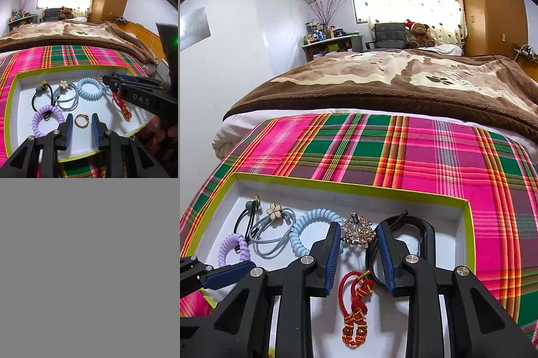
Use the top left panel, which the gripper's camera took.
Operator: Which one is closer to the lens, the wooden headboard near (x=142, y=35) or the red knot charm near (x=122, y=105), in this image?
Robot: red knot charm
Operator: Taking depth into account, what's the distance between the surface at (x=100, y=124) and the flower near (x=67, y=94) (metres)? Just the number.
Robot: 0.088
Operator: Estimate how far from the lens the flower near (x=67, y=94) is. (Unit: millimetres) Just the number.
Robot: 153
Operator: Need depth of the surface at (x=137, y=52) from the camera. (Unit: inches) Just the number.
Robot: 22.5
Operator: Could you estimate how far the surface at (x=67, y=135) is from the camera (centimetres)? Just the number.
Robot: 7.7
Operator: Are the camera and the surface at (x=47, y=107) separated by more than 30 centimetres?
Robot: no
